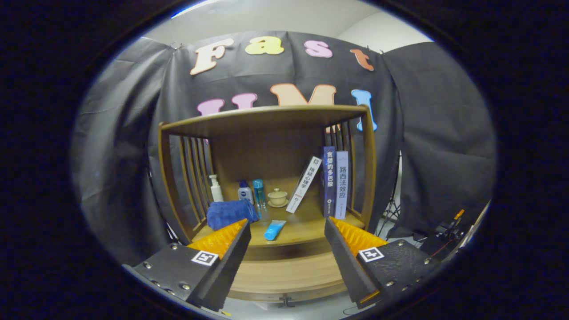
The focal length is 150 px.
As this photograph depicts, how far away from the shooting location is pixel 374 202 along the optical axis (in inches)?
35.05

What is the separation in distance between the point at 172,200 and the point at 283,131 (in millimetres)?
541

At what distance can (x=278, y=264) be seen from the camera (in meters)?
0.365

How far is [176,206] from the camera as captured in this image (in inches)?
11.32

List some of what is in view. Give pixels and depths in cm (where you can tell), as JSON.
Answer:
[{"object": "wooden cabinet", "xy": [266, 129]}, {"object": "counter", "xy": [306, 229], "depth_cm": 40.8}]

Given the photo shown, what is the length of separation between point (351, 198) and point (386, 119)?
2.364 feet

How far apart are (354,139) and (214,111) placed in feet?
2.520

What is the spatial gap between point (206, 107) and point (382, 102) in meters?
1.092

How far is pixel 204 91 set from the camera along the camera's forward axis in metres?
0.572

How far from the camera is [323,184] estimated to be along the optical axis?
1.601ft

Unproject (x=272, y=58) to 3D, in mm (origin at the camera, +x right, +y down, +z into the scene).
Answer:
(-89, -708, 608)

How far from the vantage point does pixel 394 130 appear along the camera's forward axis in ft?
2.617

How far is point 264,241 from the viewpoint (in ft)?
1.160

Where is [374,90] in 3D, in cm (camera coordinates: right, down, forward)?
(59.1, -59.1, 73.9)

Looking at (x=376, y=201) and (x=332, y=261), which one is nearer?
(x=332, y=261)

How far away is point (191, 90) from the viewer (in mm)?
554

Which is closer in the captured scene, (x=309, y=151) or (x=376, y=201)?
(x=309, y=151)

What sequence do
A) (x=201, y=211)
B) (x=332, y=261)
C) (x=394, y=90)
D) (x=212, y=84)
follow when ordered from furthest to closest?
(x=394, y=90) → (x=212, y=84) → (x=201, y=211) → (x=332, y=261)
